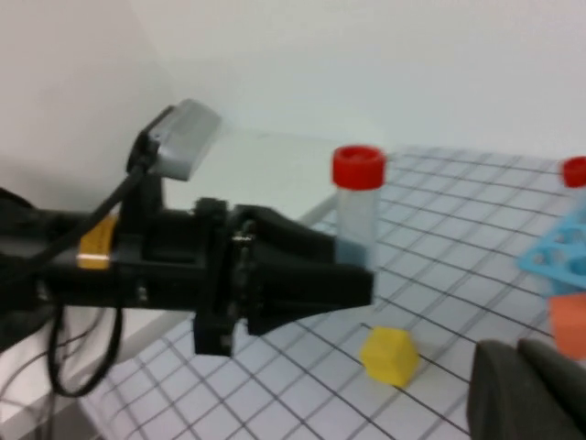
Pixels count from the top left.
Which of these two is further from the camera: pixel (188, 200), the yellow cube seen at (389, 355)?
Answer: Pixel (188, 200)
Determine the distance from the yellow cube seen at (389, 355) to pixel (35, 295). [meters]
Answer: 0.275 meters
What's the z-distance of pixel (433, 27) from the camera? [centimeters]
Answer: 71.9 centimeters
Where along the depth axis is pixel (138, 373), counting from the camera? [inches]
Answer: 24.9 inches
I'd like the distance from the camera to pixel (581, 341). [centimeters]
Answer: 42.0 centimeters
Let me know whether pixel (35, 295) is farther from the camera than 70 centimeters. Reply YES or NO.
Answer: NO
